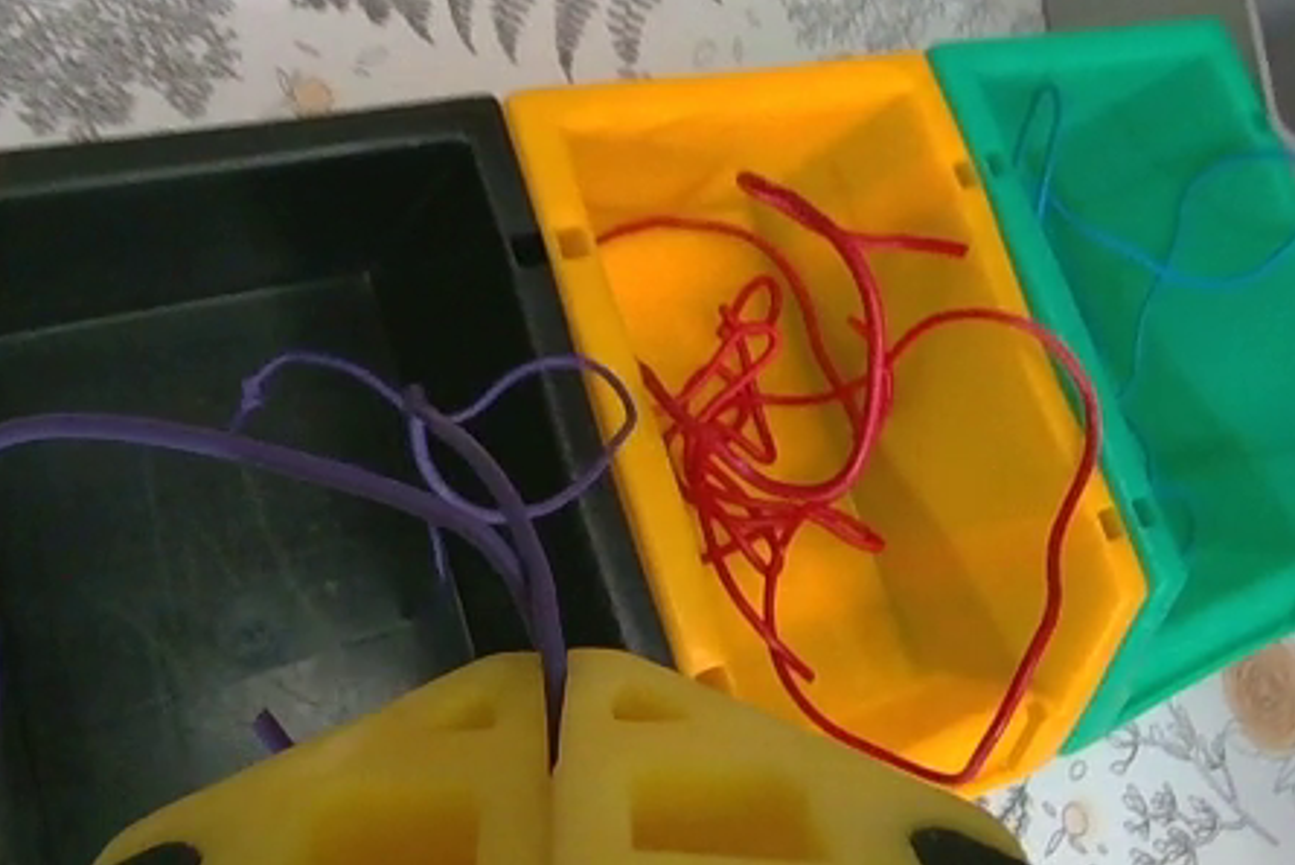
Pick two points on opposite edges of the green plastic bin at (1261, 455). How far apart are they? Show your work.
Physical size ≈ 18.1 cm
Edges: (1133, 29), (1254, 646)
Apparent size = √((1254 - 1133)² + (646 - 29)²) = 629 px
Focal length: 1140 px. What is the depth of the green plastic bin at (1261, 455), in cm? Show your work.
Distance = focal length · physical size / apparent size = 1140 · 18.1 / 629 = 32.8 cm
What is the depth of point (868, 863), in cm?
6.0
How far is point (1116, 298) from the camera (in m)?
0.370
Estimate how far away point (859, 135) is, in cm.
29.5
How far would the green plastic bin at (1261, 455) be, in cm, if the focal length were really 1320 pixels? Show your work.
Distance = focal length · physical size / apparent size = 1320 · 18.1 / 629 = 38.0 cm
